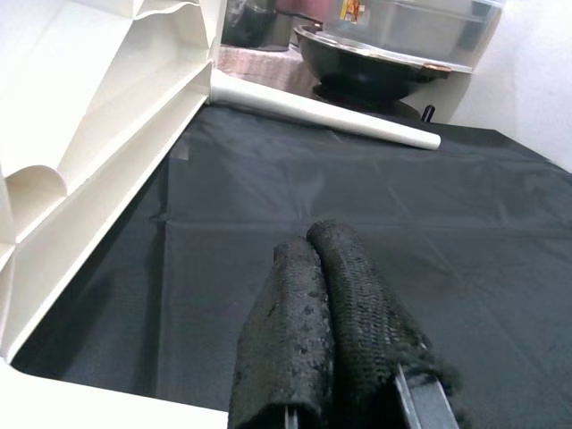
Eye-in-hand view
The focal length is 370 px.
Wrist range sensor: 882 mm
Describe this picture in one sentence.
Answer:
A gripper with dark, fabric-covered fingers is over a black-covered surface, with a cream rack-like object on the left, a white tube across the back, and a dark bowl-shaped pan and a clear plastic container behind it.
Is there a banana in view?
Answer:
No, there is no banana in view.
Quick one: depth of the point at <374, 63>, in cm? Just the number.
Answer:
74
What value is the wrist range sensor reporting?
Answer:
The wrist range sensor is reporting 882 mm.
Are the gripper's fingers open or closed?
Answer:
Closed together
